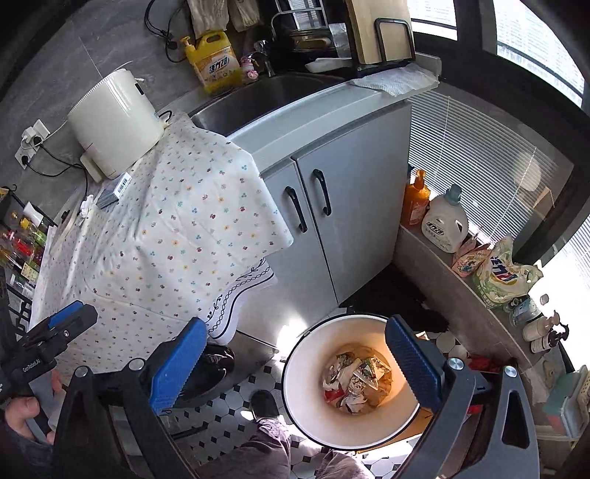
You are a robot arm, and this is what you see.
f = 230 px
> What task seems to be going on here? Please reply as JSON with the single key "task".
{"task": "using a hand-held gripper around a white bin that holds crumpled scraps, possibly to handle rubbish"}
> What's the z-distance of the floor at (236, 398) from the camera?
94.3 centimeters
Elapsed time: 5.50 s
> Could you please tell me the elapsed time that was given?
The elapsed time given is 5.50 s.
> Estimate the distance from the camera to the flowered cloth at (166, 236).
27.6 centimeters
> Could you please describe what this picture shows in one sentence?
A kitchen corner seen from above, with a sink and a cloth-covered counter, a windowsill lined with bottles, and a white bin holding crumpled scraps between two blue-padded gripper jaws.
